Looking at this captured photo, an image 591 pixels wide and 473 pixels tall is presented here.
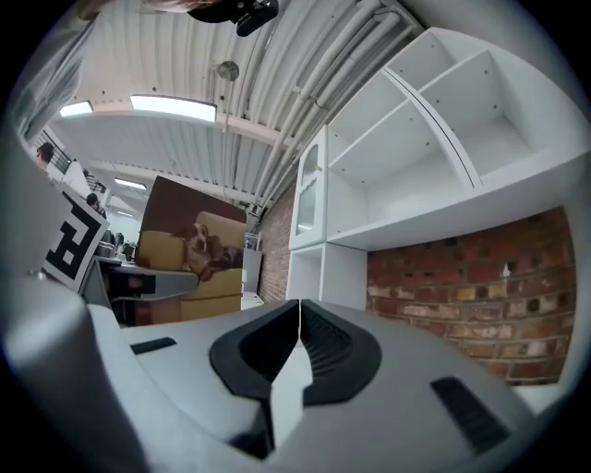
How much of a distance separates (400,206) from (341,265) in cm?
32.5

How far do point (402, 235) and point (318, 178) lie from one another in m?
0.394

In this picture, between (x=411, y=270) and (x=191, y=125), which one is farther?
(x=191, y=125)

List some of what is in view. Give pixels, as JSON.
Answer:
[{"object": "sofa", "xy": [161, 250]}]

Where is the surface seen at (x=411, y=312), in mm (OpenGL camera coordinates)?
(406, -288, -377)

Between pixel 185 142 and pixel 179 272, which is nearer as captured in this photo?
pixel 179 272

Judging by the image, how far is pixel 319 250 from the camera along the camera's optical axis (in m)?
0.527

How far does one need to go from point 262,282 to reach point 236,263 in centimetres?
240.9

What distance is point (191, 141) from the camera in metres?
1.729

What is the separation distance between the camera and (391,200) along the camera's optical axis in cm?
49.9

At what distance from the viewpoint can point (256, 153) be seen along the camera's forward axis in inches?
80.78

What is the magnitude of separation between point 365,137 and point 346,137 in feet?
1.181

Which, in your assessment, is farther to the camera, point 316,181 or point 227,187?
point 227,187

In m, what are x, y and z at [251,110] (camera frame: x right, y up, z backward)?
(-0.570, 1.498, -1.331)

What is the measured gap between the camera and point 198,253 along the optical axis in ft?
0.529

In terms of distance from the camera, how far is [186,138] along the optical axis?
164.6cm

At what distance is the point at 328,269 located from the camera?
0.439 meters

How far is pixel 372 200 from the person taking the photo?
0.591 meters
